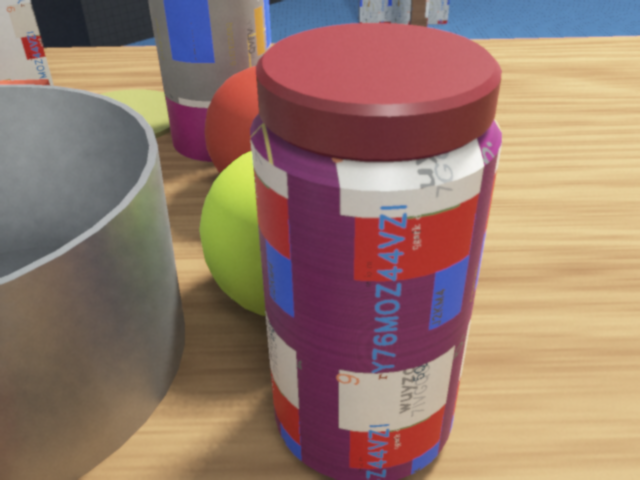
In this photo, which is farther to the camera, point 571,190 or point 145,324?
point 571,190

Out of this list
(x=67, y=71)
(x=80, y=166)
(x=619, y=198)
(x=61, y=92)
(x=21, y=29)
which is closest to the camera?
(x=61, y=92)

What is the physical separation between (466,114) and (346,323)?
0.218ft

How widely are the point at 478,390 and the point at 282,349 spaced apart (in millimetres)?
103

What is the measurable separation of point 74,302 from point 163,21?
240 millimetres

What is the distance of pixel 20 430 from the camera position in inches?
7.93

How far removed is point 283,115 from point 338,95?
1.5 cm

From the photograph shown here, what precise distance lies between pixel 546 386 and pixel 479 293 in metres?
0.06

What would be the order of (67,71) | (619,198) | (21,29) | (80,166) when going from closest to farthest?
(80,166)
(619,198)
(21,29)
(67,71)

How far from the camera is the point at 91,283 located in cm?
19.8

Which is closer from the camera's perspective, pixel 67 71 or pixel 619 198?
pixel 619 198

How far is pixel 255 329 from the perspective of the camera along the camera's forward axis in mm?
292

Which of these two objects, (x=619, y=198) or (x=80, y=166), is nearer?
(x=80, y=166)

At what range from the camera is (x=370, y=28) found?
18.6 centimetres

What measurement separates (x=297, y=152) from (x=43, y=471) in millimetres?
150

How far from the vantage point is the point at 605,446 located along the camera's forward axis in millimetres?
238

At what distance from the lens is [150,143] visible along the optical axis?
24.1cm

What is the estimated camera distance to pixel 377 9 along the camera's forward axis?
352.4 cm

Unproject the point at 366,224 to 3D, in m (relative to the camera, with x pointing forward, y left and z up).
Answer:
(0.155, -0.012, 0.004)

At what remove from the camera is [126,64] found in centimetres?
58.3

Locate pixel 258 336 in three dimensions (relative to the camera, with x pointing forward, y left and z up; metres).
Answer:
(0.288, 0.029, -0.045)

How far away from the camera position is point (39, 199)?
325 millimetres

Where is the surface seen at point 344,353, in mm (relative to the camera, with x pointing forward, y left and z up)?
(183, -7, -34)
